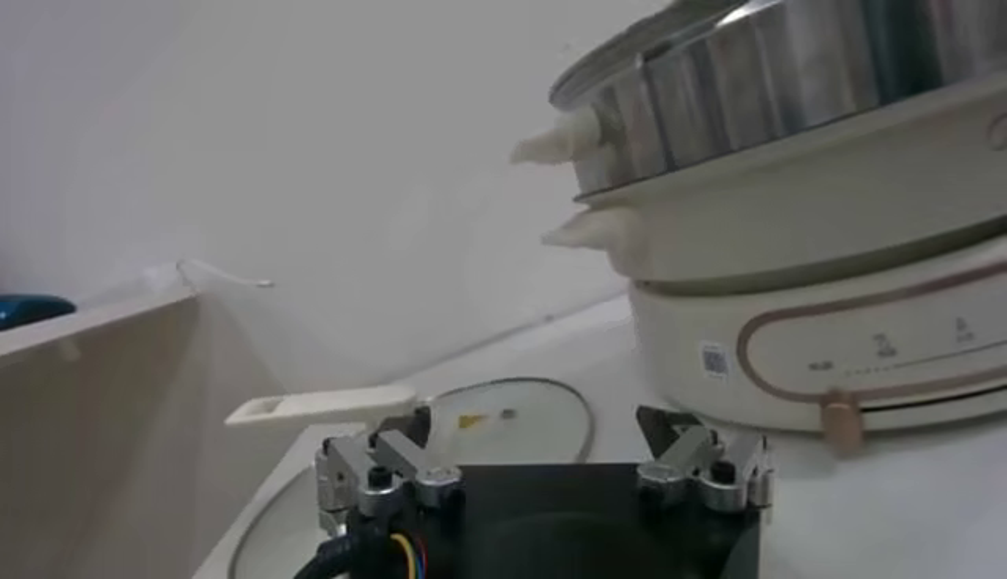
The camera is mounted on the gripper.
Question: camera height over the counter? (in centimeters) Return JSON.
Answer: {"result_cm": 17.3}

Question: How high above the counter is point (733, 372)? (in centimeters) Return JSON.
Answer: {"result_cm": 4.6}

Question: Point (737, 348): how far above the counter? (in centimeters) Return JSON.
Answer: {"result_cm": 6.0}

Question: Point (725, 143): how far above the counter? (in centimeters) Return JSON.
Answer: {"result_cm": 16.1}

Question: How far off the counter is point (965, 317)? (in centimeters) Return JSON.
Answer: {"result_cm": 6.0}

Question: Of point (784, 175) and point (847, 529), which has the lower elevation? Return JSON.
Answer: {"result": "point (847, 529)"}

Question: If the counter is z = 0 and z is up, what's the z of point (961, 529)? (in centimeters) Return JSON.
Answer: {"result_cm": 0.0}

